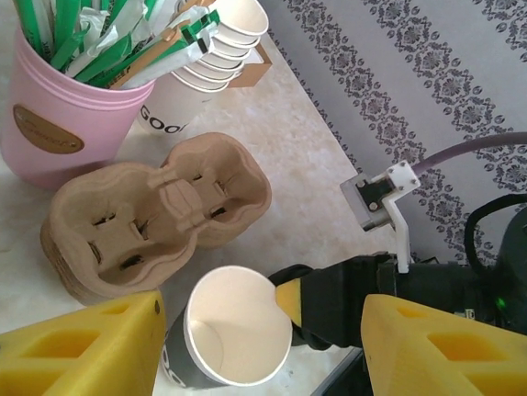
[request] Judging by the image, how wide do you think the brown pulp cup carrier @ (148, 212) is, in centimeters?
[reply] 10
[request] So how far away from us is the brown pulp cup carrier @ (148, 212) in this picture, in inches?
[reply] 13
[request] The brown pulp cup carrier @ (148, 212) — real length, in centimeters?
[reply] 22
